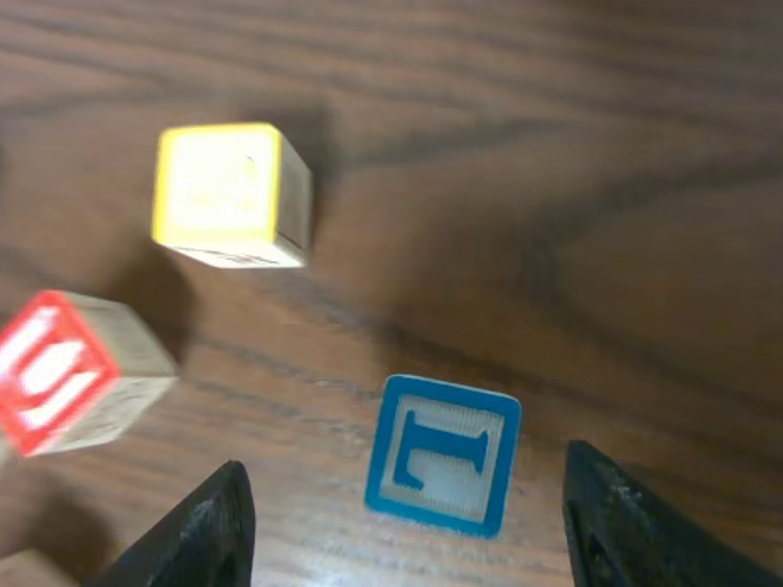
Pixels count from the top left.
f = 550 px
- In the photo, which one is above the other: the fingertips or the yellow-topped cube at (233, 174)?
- The yellow-topped cube at (233, 174) appears above the fingertips in the photo.
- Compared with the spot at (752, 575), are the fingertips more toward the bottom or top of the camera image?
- The fingertips are nearer the top of the camera image than the spot at (752, 575).
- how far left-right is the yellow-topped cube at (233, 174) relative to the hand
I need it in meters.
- 0.039 m left.
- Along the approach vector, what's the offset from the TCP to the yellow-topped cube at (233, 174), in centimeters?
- Around 6.3 cm to go.
